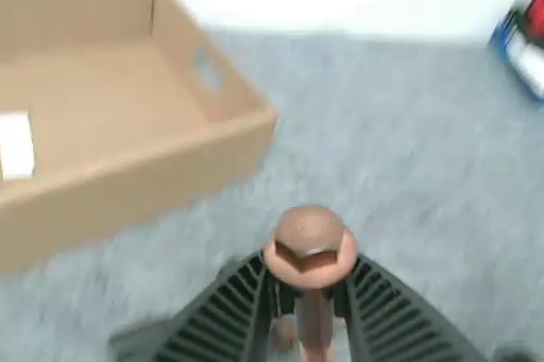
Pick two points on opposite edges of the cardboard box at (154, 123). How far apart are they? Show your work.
Physical size ≈ 18.1 cm
Endpoints: (30, 123), (274, 123)
Size in pixels = 274 - 30 = 244 px
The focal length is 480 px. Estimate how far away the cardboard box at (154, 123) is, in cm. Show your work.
Depth = focal length · physical size / size in pixels = 480 · 18.1 / 244 = 35.6 cm
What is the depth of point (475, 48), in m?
0.68
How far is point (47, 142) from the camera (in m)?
0.35
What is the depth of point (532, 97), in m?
0.64
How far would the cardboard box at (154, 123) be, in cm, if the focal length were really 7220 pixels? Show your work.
Depth = focal length · physical size / size in pixels = 7220 · 18.1 / 244 = 535.6 cm
